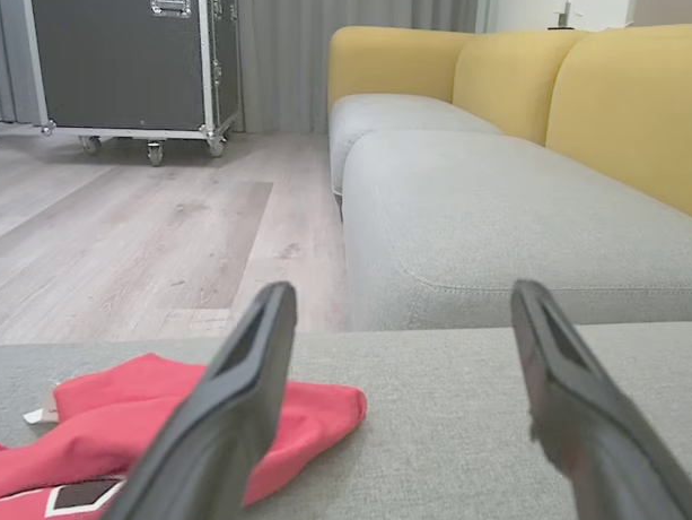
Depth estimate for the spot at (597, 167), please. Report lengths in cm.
130.0 centimeters
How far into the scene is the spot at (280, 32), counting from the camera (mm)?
3378 millimeters
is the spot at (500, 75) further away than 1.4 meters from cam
yes
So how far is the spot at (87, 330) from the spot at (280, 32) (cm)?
267.8 centimeters
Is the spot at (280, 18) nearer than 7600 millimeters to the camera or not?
yes
